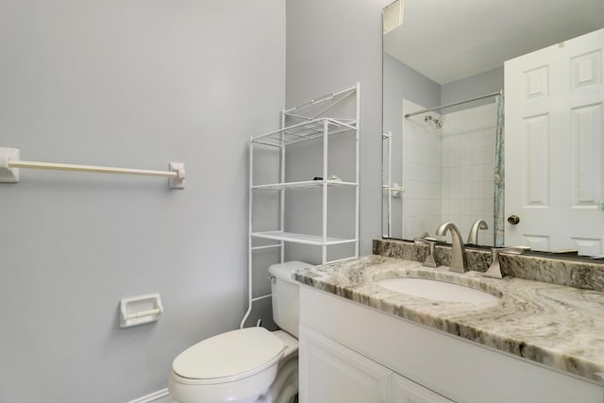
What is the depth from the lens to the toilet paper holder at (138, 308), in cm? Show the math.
Edges: (119, 314), (162, 306)
Real size across the line of sight ≈ 21.6 cm
Size in pixels = sqrt((162 - 119)^2 + (314 - 306)^2) = 44 px
Focal length ≈ 270 px
Depth = focal length * real size / size in pixels = 270 * 21.6 / 44 = 132.5 cm
